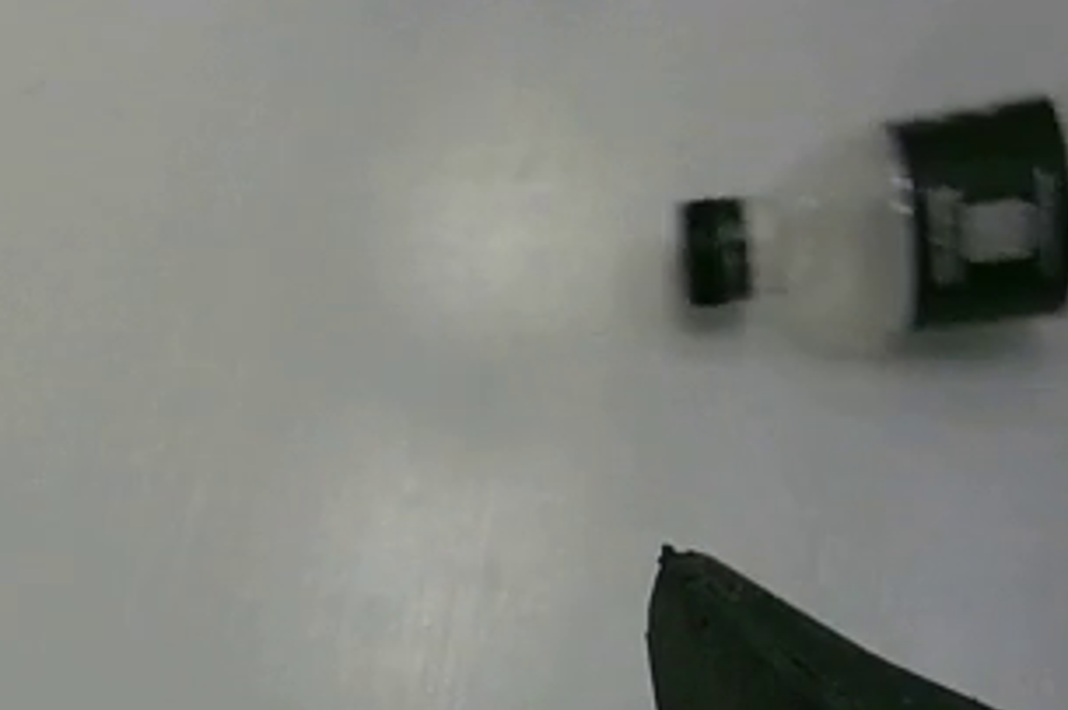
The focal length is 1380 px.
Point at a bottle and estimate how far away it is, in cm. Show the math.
Location: (1052, 204)
Endpoints: (935, 118), (945, 328)
Apparent span = sqrt((945 - 935)^2 + (328 - 118)^2) = 210 px
Real span ≈ 5.7 cm
Depth = focal length * real span / apparent span = 1380 * 5.7 / 210 = 37.5 cm
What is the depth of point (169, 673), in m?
0.409
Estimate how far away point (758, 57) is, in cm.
44.3
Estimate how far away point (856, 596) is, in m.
0.394
